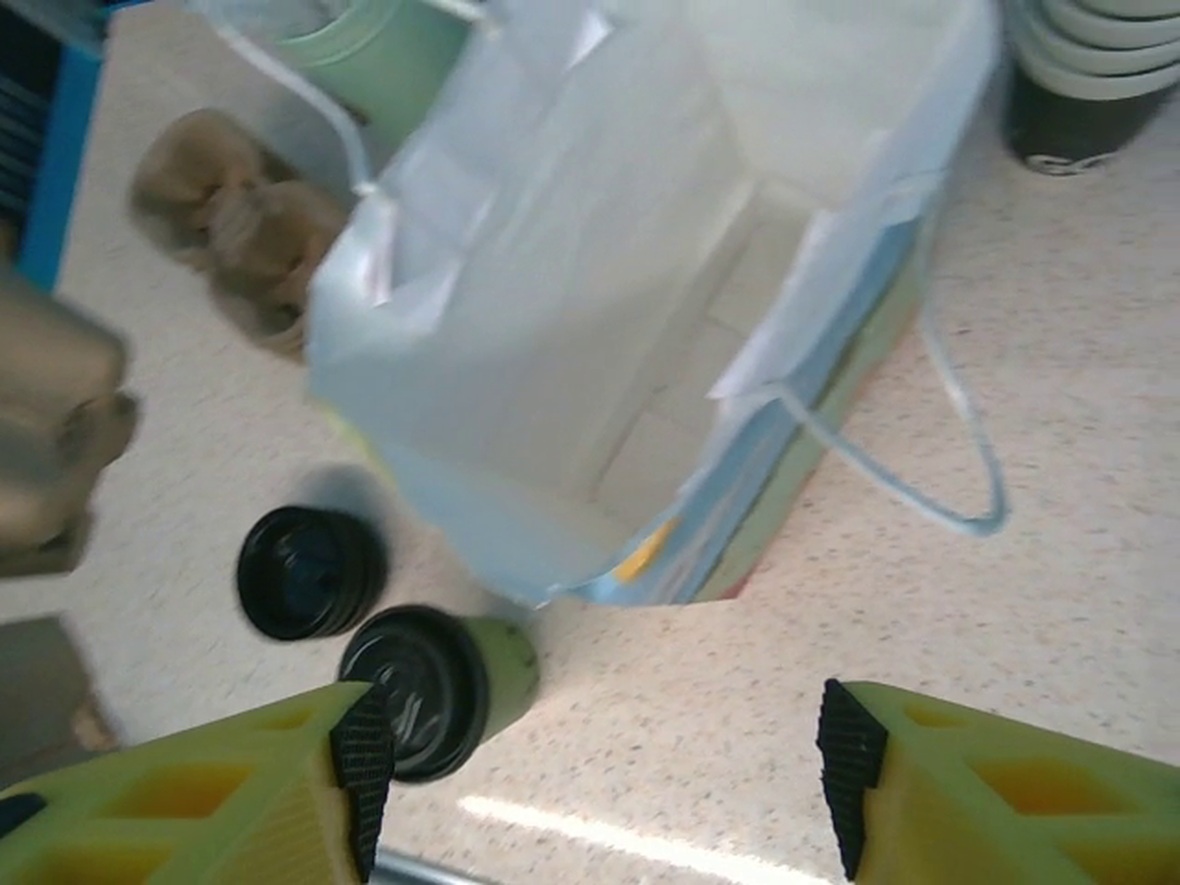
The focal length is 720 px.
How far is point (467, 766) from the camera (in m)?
0.47
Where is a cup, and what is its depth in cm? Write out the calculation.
Pixel: (456, 677)
Edge pixels: (406, 607), (480, 743)
Size in the image = sqrt((480 - 406)^2 + (743 - 607)^2) = 155 px
Real size ≈ 7.7 cm
Distance = focal length * real size / size in the image = 720 * 7.7 / 155 = 35.8 cm
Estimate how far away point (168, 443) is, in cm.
60.7
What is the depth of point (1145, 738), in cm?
34.6
